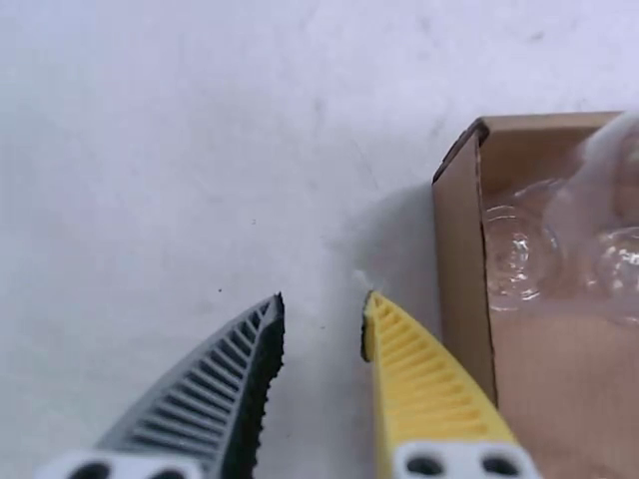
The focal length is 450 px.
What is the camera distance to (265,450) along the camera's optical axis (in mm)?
145

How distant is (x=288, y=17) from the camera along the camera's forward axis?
16.7 centimetres

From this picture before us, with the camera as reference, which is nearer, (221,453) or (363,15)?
(221,453)

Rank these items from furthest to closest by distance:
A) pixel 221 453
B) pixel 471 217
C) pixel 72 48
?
1. pixel 72 48
2. pixel 471 217
3. pixel 221 453

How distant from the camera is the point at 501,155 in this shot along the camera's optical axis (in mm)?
125

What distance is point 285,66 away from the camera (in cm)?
16.4

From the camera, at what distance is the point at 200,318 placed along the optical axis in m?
0.150

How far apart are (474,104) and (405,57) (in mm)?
30

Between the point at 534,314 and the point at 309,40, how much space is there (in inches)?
4.87

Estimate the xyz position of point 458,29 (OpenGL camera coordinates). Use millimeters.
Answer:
(55, 77, -170)

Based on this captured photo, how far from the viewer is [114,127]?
158mm

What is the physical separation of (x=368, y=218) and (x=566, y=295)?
0.231 ft

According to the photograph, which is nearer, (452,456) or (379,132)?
(452,456)

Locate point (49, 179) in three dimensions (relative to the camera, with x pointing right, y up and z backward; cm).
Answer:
(-8.8, 1.9, -15.5)

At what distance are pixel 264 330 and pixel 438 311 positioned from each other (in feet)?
0.222

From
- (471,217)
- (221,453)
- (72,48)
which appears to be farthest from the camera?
(72,48)

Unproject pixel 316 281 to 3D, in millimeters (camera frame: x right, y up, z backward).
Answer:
(2, -16, -153)

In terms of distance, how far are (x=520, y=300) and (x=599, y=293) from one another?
0.089 ft

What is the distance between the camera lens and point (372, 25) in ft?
0.552

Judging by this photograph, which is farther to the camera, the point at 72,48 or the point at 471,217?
the point at 72,48

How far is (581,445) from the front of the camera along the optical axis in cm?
14.6

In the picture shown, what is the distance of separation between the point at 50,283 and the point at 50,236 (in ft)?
0.052

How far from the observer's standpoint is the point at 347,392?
148 millimetres
